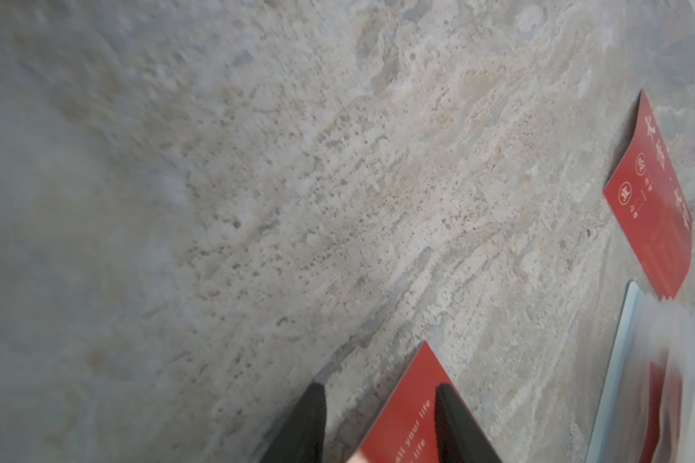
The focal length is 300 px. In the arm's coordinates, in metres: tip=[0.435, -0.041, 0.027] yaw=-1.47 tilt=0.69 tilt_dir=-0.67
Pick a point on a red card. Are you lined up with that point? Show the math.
Red card: at (643, 193)
Going straight down, the gripper lands at: (363, 377)
Gap right in the picture ≈ 0.212 m
Gap up in the picture ≈ 0.070 m
Picture right, in the arm's axes = (cos(yaw), sin(yaw)) = (cos(-1.47), sin(-1.47)) = (0.101, -0.995)
Picture up, in the arm's axes = (-sin(yaw), cos(yaw)) = (0.995, 0.101)
Move = gap right × picture right + gap up × picture up = 0.212 × (0.101, -0.995) + 0.070 × (0.995, 0.101) = (0.091, -0.204) m
Goal = tip + move = (0.435, -0.041) + (0.091, -0.204) = (0.526, -0.245) m
Distance to move = √(0.091² + (-0.204)²) = 0.223 m
Lined up (within 0.02 m)? 0.223 ≥ 0.02, so no
